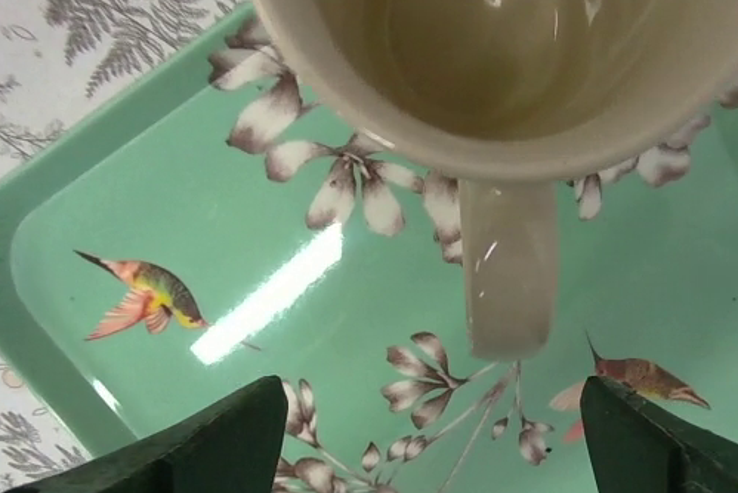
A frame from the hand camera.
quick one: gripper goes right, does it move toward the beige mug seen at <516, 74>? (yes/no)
yes
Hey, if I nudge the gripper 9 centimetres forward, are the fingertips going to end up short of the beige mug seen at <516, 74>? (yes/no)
yes
